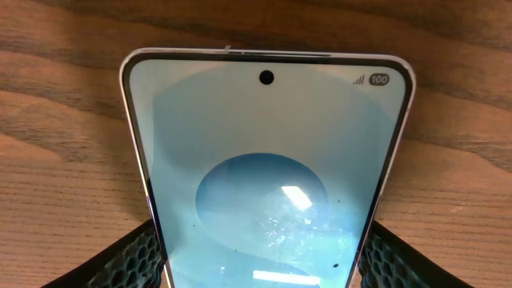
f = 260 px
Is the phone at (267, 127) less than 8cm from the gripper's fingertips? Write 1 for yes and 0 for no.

1

